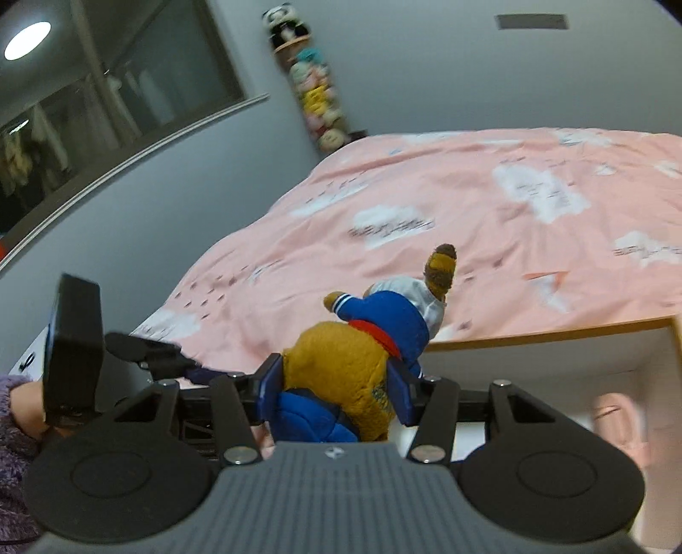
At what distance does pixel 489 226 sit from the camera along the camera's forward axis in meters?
0.54

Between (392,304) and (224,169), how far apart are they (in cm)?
179.4

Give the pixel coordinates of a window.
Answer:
(106,93)

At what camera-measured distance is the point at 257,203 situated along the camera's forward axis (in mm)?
1898

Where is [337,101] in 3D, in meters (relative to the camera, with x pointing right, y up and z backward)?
(0.019, 1.339, -2.033)

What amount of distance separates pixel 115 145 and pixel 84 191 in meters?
0.36

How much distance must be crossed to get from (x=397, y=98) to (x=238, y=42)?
1.14m

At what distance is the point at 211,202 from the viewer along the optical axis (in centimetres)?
163.5

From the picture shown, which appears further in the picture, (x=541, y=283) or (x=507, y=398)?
(x=541, y=283)

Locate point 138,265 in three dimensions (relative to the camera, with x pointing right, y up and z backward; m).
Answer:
(-0.951, 0.106, -1.337)

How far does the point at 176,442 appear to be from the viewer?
5.7 centimetres

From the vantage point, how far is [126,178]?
1229 mm

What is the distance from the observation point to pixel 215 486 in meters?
0.05

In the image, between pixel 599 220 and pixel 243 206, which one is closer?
pixel 599 220

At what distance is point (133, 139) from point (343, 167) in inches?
47.41

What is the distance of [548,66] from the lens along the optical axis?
1.19 m

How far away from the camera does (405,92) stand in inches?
70.39

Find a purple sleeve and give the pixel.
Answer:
[15, 465]

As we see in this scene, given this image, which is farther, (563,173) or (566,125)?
(566,125)
